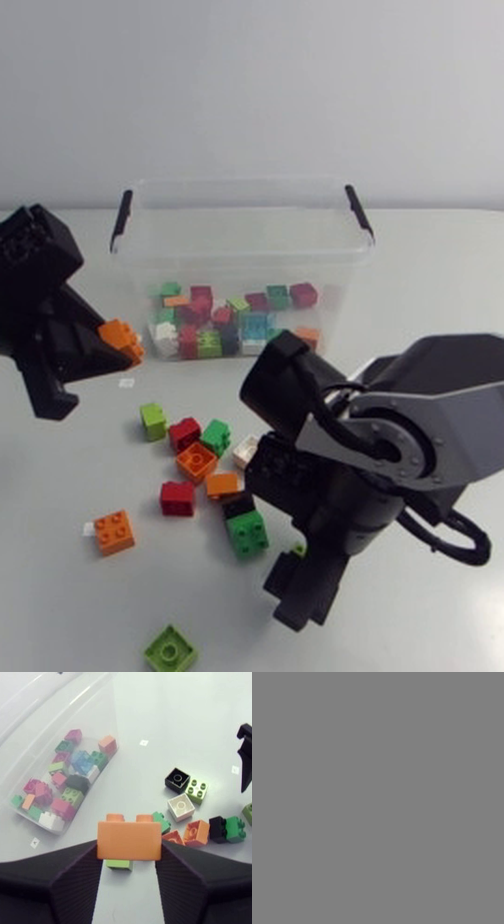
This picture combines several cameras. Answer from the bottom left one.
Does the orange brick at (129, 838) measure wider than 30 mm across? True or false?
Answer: False.
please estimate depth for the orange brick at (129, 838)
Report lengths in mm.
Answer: Roughly 93 mm.
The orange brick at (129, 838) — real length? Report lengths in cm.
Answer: I'd say 3.2 cm.
